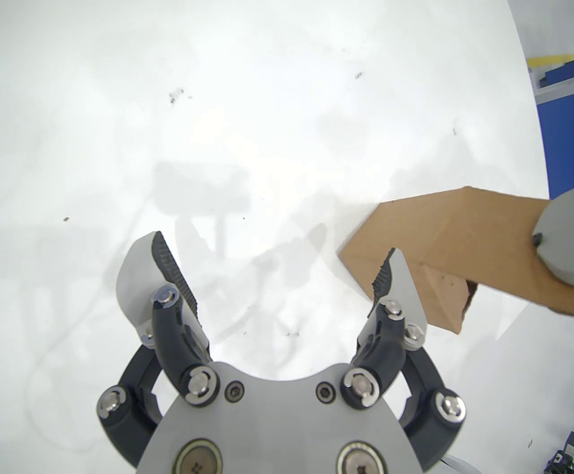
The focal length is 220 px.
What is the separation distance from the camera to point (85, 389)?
0.480 ft

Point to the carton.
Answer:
[448,234]

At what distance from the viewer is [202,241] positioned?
0.17 m

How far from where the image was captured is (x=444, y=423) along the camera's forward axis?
5.6 centimetres

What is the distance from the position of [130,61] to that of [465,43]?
1.348 ft

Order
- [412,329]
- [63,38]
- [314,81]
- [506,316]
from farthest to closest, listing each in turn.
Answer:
1. [506,316]
2. [314,81]
3. [63,38]
4. [412,329]

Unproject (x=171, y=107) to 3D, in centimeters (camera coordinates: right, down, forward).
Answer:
(-7.9, -9.8, 15.2)

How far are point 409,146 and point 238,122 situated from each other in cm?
19.1

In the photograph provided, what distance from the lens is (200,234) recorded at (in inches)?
6.58

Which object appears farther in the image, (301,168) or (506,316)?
(506,316)

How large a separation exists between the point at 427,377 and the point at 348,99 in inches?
8.97

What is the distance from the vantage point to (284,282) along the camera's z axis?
7.71 inches

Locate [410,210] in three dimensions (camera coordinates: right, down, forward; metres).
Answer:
(0.113, -0.027, 0.183)

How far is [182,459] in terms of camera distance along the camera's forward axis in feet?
0.15

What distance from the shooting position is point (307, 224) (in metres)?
0.20

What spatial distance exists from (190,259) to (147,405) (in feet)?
0.36

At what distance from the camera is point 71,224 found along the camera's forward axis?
0.14 m

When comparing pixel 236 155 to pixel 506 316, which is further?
pixel 506 316
